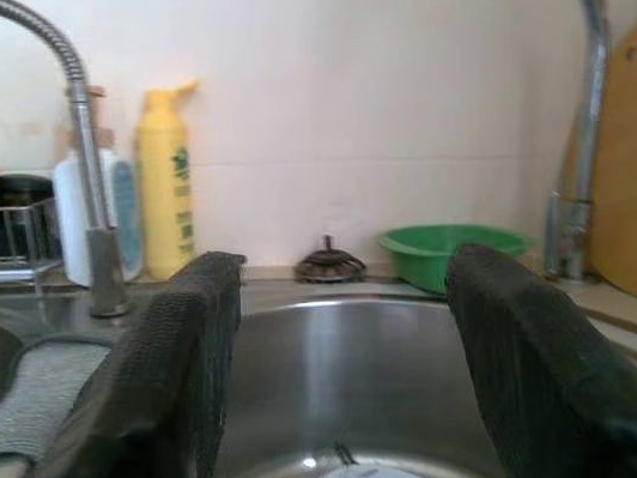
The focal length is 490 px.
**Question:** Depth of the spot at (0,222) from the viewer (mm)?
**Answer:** Maybe 444 millimeters.

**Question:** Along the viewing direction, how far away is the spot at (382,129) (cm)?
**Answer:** Roughly 51.9 centimeters from the viewpoint.

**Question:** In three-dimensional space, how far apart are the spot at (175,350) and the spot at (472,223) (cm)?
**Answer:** Best guess: 52.4 centimeters.

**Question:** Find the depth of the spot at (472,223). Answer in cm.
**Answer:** Its depth is about 54.9 centimeters.

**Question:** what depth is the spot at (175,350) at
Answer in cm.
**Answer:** 6.2 centimeters.

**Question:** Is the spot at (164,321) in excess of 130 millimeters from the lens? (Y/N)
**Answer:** N

